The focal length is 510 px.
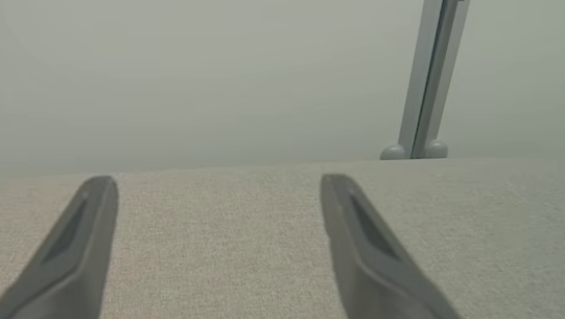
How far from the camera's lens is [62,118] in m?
0.738

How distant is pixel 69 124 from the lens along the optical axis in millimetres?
743

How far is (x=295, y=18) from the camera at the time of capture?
749mm

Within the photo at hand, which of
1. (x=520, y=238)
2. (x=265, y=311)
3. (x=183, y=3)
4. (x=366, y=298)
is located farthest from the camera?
(x=183, y=3)

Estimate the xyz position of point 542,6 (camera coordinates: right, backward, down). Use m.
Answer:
(0.399, -0.822, -0.236)

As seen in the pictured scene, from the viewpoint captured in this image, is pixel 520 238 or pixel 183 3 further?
pixel 183 3

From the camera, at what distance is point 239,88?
0.777 meters

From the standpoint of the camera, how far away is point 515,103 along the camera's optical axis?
2.935ft

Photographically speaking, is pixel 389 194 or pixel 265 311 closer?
pixel 265 311

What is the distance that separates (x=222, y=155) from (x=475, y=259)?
495 millimetres

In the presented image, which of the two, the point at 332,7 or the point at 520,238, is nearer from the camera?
the point at 520,238

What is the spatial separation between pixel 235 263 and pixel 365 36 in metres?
0.509

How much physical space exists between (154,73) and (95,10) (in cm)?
11.9

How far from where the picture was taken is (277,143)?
83.2 centimetres

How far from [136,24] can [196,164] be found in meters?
0.239

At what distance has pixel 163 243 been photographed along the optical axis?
1.289ft

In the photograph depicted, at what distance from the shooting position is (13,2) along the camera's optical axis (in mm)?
653

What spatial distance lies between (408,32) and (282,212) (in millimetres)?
467

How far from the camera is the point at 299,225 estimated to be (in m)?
0.425

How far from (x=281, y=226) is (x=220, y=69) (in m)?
0.395

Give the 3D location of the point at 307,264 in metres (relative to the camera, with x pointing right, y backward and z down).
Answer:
(0.018, -0.381, 0.076)

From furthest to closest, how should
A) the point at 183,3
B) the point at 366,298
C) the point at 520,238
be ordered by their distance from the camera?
the point at 183,3
the point at 520,238
the point at 366,298

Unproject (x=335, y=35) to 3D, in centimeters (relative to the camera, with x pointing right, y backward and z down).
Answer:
(7.8, -77.2, -18.6)
